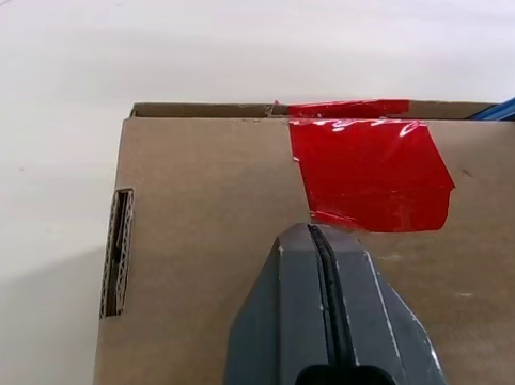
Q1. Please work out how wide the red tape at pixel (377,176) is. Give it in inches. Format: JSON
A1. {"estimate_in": 1.7}

